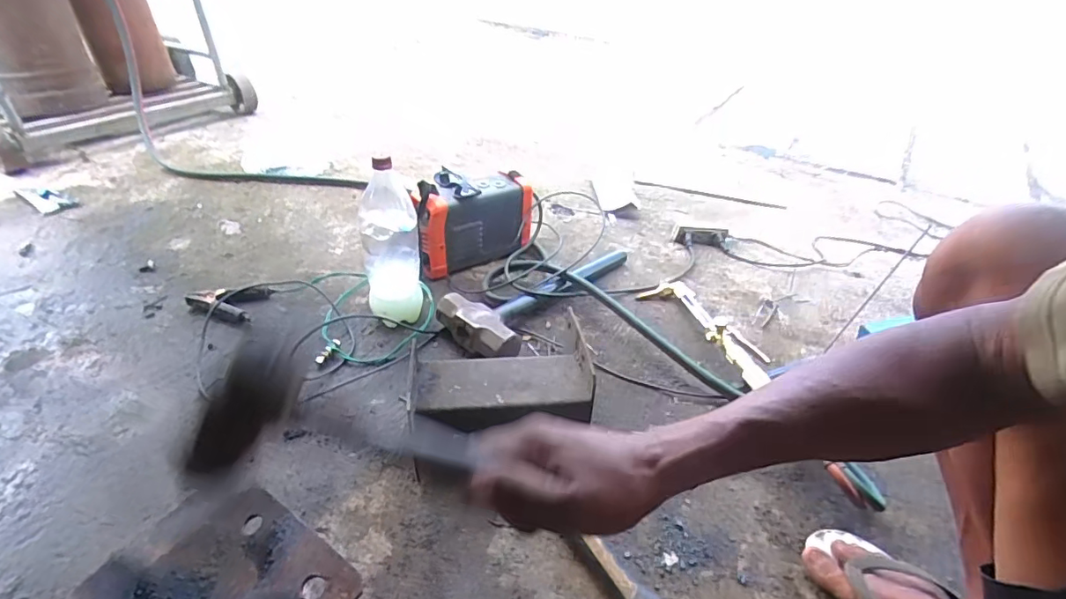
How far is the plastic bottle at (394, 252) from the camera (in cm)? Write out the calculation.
Edge pixels: (382, 156), (396, 325)
True size: about 29.5 cm
Size in pixels = sqrt((396 - 382)^2 + (325 - 156)^2) = 170 px
Focal length: about 520 px
Distance = focal length * true size / size in pixels = 520 * 29.5 / 170 = 90.2 cm
